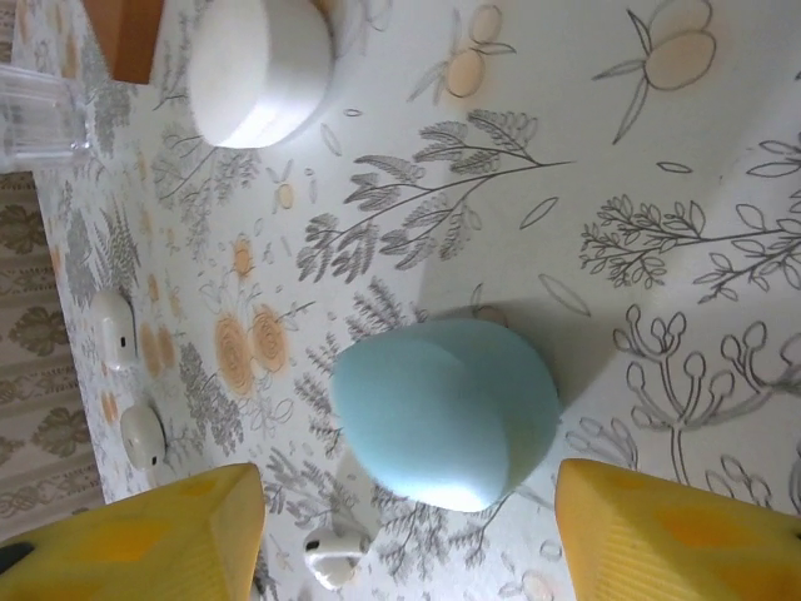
Is the closest approach of the TCP's axis to the white earbud at <332, 554> within 0.051 meters? nope
Estimate the camera's range to the white earbud at <332, 554>. Round it. 0.18 meters
